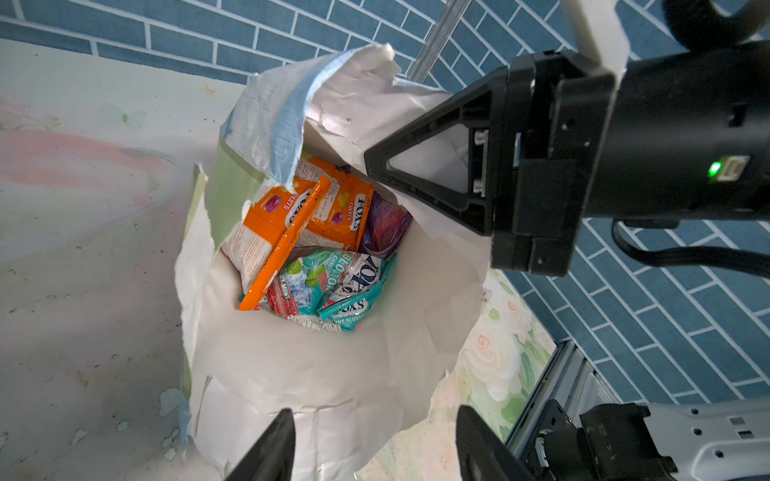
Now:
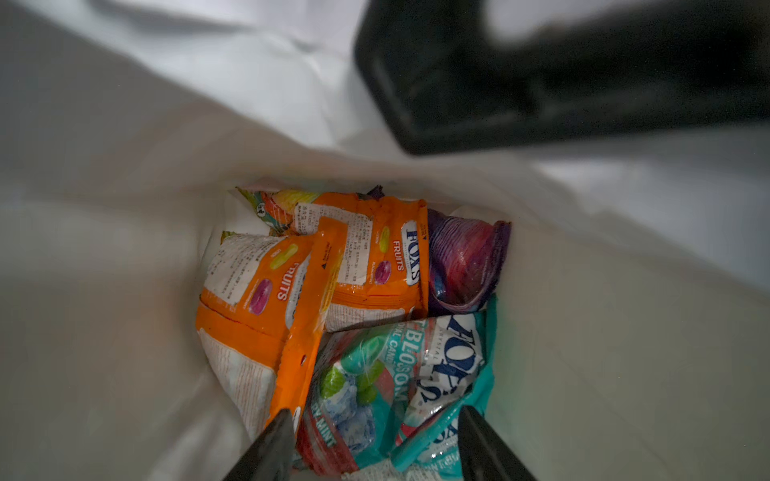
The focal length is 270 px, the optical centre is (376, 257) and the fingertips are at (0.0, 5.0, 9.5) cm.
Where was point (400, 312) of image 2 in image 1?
[341, 246]
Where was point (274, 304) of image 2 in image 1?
[281, 210]
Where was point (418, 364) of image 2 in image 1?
[344, 273]
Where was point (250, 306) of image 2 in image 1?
[265, 207]
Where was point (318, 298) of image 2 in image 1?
[306, 216]
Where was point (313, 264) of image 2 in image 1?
[310, 197]
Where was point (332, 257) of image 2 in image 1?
[320, 197]
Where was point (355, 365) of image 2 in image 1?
[310, 262]
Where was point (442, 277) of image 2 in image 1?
[370, 234]
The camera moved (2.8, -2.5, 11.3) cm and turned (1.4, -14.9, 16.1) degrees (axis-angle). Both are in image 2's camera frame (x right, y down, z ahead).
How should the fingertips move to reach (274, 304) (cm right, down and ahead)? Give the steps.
Match in image 1: (281, 210)
Lens distortion: small
With the camera's turn undone = (281, 210) rotated by (-1.4, 14.9, -16.1) degrees = (346, 236)
Shift in x = 346 - 274 = 72 px
Pixels from centre = 346 - 376 = -30 px
Depth = (focal length · move right - pixels from centre · move ahead) / shift = (270 · 2.8 - (-30) · 11.3) / 72 = (756 - (-339)) / 72 = 1095 / 72 = 15.2 cm
Right of the camera ≈ -5.7 cm
Down from the camera ≈ 2.5 cm
Offset = (right, down, depth) - fingertips = (-5.7, 2.5, 15.2) - (0.0, 5.0, 9.5) = (-5.7, -2.5, 5.7) cm
Is that point where the fingertips would close? no
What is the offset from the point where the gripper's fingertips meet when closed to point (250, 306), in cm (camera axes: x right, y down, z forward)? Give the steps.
Match in image 1: (265, 207)
Lens distortion: small
With the camera's turn undone = (265, 207) rotated by (-1.4, 14.9, -16.1) degrees = (332, 238)
Shift in x = 332 - 250 = 82 px
Pixels from centre = 332 - 376 = -44 px
Depth = (focal length · move right - pixels from centre · move ahead) / shift = (270 · 2.8 - (-44) · 11.3) / 82 = (756 - (-497.2)) / 82 = 1253.2 / 82 = 15.3 cm
Right of the camera ≈ -7.1 cm
Down from the camera ≈ 2.6 cm
Offset = (right, down, depth) - fingertips = (-7.1, 2.6, 15.3) - (0.0, 5.0, 9.5) = (-7.1, -2.4, 5.8) cm
Is that point where the fingertips would close? no
